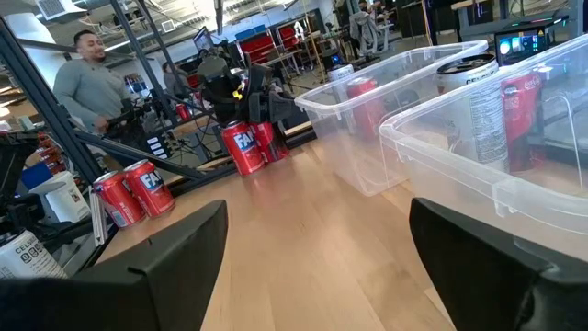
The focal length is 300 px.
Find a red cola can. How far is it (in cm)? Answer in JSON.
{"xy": [274, 151], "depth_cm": 68.2}
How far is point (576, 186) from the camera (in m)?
0.309
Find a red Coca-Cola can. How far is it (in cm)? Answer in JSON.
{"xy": [521, 87], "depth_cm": 29.2}
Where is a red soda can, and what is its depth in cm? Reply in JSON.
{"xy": [237, 134], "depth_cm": 65.6}
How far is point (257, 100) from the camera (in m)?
0.567
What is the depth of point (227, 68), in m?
0.584
